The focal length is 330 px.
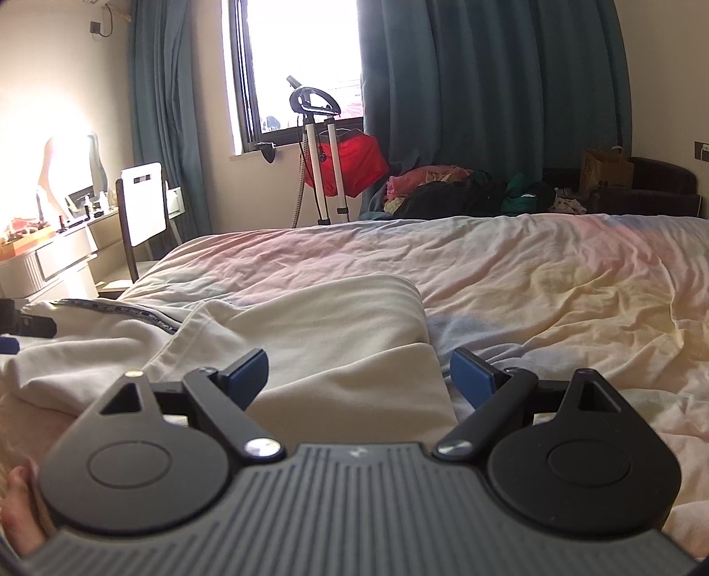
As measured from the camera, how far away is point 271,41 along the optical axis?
1.61 m

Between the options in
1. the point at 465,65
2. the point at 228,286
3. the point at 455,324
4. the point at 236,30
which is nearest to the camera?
the point at 455,324

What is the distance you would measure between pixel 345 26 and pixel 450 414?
201.3cm

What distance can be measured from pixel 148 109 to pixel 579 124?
255.5cm

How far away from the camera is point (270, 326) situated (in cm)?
36.5

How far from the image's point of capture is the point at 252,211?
6.273 feet

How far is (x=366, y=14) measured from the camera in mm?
1320

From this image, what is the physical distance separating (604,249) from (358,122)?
1.52 m

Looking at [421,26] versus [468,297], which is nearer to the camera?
[468,297]

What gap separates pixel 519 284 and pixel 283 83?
187.2 cm

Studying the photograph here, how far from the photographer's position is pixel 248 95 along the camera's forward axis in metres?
1.75

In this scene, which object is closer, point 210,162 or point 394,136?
point 394,136

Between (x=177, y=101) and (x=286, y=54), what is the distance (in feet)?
2.43

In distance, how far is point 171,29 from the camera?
53.83 inches

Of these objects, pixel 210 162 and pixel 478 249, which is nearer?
pixel 478 249

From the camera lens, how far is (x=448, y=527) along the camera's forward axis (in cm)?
3.7

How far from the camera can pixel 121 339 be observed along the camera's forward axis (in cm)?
34.8

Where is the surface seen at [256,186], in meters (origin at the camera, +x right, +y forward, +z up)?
(-0.624, 1.851, 0.530)

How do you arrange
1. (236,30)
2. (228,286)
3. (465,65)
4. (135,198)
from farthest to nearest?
(236,30)
(465,65)
(135,198)
(228,286)

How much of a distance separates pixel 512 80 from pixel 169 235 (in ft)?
6.47

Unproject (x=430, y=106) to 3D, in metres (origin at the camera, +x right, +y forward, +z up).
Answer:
(0.345, 1.475, 0.846)

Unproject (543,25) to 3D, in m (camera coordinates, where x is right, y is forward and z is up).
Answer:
(0.981, 1.180, 1.346)

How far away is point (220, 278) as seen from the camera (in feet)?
1.94
